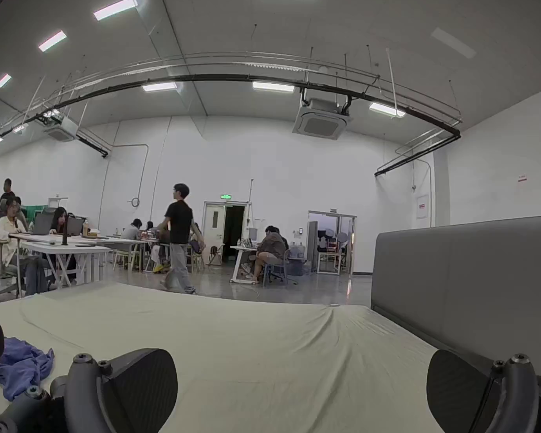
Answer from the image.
3D distance between pixel x=475, y=218 and pixel x=280, y=336 - 7.60 m.
pixel x=475, y=218 range from camera - 4.96 m.
closer to viewer pixel x=246, y=153 vs pixel x=248, y=340 - Pixel x=248, y=340.
line length pixel x=201, y=166 to pixel x=378, y=245 - 7.13 m.
distance camera to pixel x=280, y=336 - 0.83 m.
closest between pixel x=378, y=245 and pixel x=201, y=166 - Pixel x=378, y=245.
pixel x=153, y=297 distance to camera - 1.21 m.
